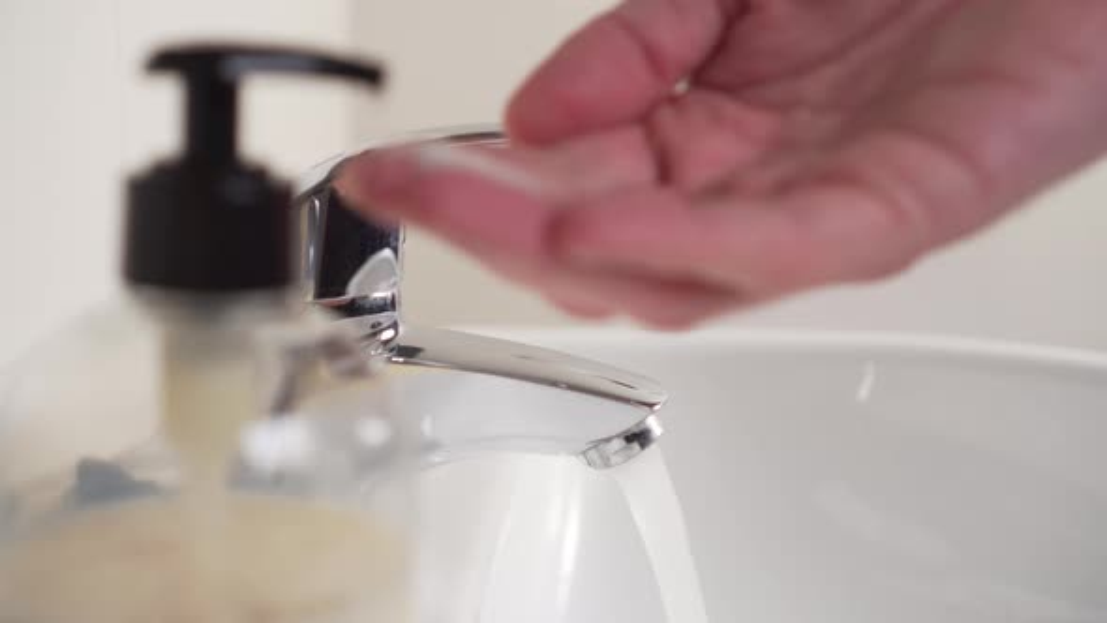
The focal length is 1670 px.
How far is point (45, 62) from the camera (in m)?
0.476
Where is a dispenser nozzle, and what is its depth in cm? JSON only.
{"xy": [214, 184], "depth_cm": 31.9}
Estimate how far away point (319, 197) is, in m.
0.496
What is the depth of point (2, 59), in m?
0.448
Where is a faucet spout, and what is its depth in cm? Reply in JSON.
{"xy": [458, 359], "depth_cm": 52.7}
